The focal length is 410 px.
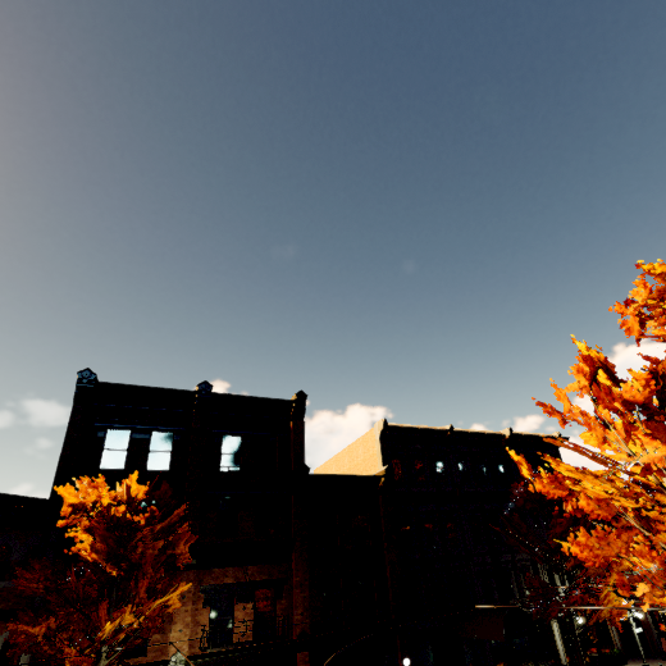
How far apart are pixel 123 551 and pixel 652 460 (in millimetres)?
16592

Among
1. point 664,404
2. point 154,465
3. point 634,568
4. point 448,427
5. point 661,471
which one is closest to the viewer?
point 634,568

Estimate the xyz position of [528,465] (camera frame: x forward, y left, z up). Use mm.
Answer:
(21327, -10797, -7411)

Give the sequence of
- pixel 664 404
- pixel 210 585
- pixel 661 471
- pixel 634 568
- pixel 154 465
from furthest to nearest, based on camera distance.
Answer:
1. pixel 154 465
2. pixel 210 585
3. pixel 664 404
4. pixel 661 471
5. pixel 634 568

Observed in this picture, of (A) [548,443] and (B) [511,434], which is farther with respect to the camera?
(A) [548,443]

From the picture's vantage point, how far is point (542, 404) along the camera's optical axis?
32.1 ft

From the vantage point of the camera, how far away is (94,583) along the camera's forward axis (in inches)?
538

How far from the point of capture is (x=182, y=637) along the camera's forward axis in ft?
51.5

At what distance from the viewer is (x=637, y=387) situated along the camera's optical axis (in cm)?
719

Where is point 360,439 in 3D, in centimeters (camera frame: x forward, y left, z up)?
(2686, -192, -732)

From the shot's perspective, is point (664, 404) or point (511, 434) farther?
point (511, 434)

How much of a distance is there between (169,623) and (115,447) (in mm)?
7652

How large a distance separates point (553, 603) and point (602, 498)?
14191mm

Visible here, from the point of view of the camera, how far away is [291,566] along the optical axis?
61.1ft

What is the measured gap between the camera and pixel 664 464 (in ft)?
24.0

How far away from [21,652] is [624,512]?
644 inches

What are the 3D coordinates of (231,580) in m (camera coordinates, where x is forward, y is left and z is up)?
(17.48, 4.39, -10.92)

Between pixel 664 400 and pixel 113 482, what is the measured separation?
19.8 m

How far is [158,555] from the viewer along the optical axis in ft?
47.0

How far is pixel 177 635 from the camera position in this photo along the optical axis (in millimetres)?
15675

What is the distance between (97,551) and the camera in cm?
1329

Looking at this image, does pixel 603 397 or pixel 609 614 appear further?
pixel 609 614

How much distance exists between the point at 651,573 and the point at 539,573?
21.1m
